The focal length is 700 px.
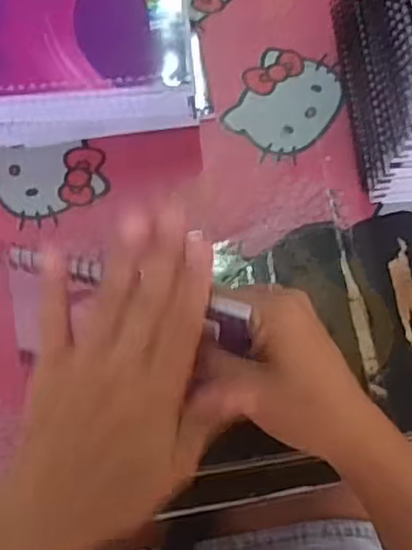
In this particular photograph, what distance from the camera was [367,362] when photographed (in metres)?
0.429

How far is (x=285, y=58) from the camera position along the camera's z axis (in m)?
0.504

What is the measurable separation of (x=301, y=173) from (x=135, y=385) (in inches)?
8.07

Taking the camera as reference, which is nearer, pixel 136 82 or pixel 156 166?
pixel 136 82

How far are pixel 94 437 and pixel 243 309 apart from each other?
0.315 ft

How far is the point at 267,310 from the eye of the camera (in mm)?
359

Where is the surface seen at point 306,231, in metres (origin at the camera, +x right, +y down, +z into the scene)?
(0.067, -0.029, 0.457)

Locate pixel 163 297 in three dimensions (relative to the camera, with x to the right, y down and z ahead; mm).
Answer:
(-20, 11, 343)

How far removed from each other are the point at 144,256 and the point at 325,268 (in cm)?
15.2

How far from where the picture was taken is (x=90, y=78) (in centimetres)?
42.6

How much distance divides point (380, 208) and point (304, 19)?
0.158m

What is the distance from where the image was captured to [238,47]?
1.664 feet

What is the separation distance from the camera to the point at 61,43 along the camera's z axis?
0.438 m

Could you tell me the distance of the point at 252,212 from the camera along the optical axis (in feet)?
1.508

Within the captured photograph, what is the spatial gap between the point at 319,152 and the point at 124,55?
144 millimetres

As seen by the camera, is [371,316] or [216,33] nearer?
[371,316]

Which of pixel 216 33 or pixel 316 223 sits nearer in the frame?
pixel 316 223

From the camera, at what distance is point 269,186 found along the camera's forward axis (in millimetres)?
468

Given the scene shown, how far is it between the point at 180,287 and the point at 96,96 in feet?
0.496

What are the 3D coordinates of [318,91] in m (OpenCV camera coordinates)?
(0.081, -0.131, 0.494)

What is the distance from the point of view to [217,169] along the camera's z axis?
0.473m
